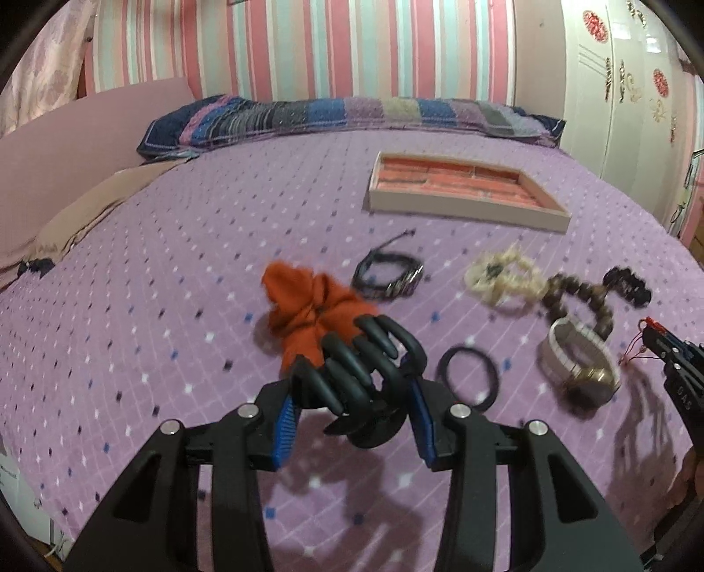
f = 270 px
Operator: Which is farther from the spot the photo was taken from, the surface at (427, 480) or the surface at (280, 161)?
Robot: the surface at (280, 161)
Operator: Checking: how far is the surface at (512, 309) from the surface at (301, 399)? No need to be exact. Say it as you would aloud.
Robot: twenty-one centimetres
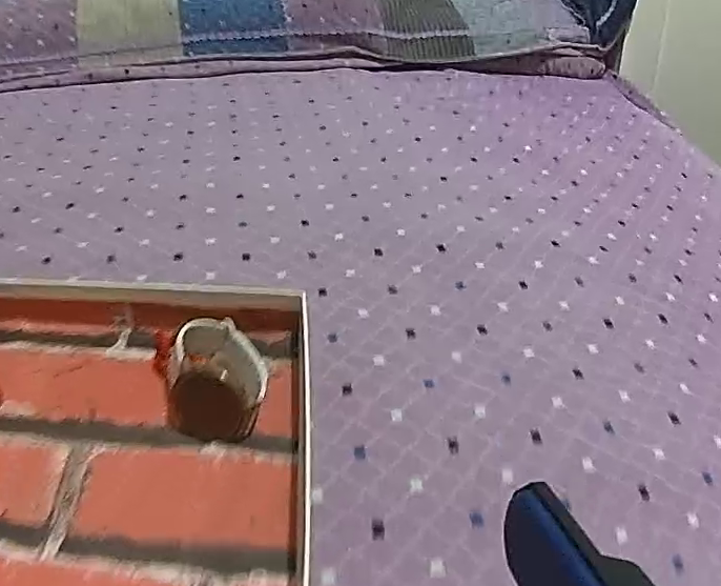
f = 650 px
Operator: Which is farther from the spot the photo was taken from, the surface at (698, 378) or the surface at (505, 162)?
Robot: the surface at (505, 162)
Operator: Checking: how far is the surface at (217, 466) from the surface at (675, 93)? No need to be exact. Say it as you would aloud.
Robot: one hundred twenty-two centimetres
